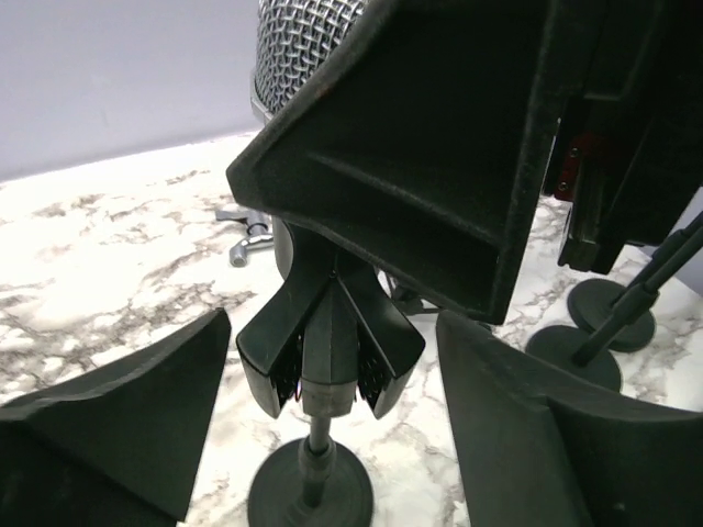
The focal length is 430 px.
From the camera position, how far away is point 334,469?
388mm

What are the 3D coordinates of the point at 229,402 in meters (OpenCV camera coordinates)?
(-0.126, 0.134, 0.429)

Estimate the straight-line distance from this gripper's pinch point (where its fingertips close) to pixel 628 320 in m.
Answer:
0.378

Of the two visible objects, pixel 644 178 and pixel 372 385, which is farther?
pixel 372 385

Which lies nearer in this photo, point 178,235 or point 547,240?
point 178,235

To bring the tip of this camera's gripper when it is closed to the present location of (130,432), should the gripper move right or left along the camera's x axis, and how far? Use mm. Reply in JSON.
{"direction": "left", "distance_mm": 36}

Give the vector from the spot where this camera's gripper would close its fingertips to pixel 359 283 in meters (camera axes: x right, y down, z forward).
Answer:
(0.008, -0.014, -0.012)

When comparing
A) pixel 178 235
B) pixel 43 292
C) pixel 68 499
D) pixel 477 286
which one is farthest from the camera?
pixel 178 235

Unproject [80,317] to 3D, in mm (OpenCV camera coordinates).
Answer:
(-302, 54, 470)

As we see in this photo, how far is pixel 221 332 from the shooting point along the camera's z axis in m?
0.140

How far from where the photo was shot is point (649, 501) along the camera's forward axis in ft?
0.166

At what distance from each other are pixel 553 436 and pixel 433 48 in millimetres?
63

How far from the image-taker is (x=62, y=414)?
66 mm

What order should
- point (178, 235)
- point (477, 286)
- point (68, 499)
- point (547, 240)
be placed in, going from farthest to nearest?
point (547, 240)
point (178, 235)
point (477, 286)
point (68, 499)

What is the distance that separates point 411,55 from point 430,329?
466 millimetres

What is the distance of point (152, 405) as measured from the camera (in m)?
0.091

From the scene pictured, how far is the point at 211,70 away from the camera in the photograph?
64.8 centimetres

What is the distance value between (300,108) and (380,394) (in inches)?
3.23

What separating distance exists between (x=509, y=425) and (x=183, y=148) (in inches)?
28.14

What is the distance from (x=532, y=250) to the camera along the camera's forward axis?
630 mm

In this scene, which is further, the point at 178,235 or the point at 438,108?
the point at 178,235

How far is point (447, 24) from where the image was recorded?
0.062m

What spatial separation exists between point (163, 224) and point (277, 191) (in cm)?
52.0

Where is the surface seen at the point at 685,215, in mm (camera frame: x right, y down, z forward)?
(494, -79, 634)

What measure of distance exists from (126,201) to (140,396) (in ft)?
1.945

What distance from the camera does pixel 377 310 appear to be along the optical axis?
13.0cm

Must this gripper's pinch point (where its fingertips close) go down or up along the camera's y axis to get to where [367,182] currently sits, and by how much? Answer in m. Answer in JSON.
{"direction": "up", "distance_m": 0.037}
